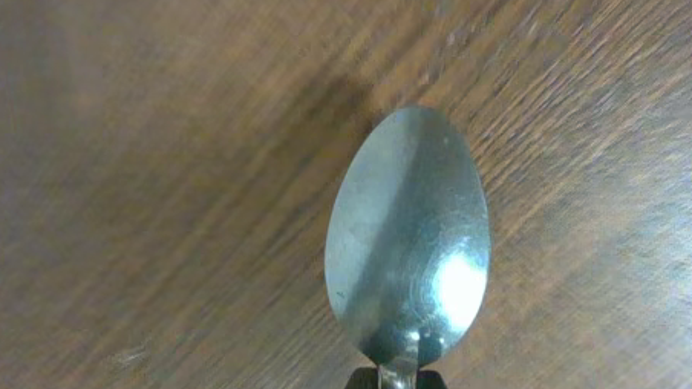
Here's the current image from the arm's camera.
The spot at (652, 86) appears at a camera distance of 9.5 centimetres.
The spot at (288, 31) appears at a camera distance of 10.7 centimetres.
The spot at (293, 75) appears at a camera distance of 10.8 centimetres.
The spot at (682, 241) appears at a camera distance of 9.8 centimetres.
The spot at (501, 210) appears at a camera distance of 10.5 centimetres.
